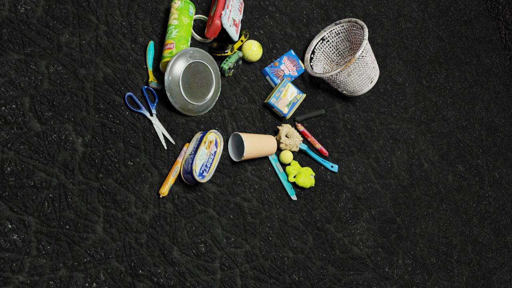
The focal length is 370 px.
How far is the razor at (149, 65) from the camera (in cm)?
95.5
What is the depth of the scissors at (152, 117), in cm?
92.4
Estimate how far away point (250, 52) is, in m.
1.092
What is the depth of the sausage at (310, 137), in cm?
116.7
